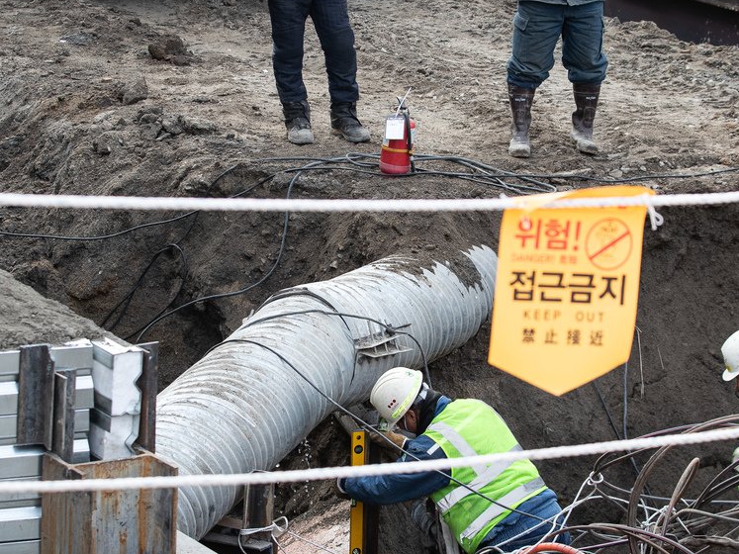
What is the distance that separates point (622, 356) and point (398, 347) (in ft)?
10.1

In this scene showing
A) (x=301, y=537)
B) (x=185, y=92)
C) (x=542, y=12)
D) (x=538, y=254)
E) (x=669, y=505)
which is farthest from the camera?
(x=185, y=92)

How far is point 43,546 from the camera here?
14.4 feet

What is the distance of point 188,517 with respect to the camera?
527 cm

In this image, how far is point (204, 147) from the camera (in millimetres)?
8603

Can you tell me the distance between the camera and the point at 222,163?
8.29 metres

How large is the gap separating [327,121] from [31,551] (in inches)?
212

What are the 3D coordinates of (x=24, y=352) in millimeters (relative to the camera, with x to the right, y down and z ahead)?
(-1011, 221, 4167)

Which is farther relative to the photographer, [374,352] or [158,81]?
[158,81]

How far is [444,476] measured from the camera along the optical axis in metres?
5.79

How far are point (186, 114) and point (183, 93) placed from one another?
2.08 feet

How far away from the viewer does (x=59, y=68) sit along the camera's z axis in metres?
10.4

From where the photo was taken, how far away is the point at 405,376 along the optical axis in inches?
236

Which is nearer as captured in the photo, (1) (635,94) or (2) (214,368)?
(2) (214,368)

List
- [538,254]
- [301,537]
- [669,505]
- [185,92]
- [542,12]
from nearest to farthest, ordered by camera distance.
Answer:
[538,254] → [669,505] → [301,537] → [542,12] → [185,92]

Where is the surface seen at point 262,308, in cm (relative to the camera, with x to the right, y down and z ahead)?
(-49, 14, 646)

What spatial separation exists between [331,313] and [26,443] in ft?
7.43

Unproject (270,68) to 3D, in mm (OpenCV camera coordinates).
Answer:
(-755, -1590, 10736)

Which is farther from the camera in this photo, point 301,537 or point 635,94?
point 635,94

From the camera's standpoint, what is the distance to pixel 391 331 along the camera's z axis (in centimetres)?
652

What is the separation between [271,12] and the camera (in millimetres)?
8316

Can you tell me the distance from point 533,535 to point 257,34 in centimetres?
678

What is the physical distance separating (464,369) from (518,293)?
4046 mm
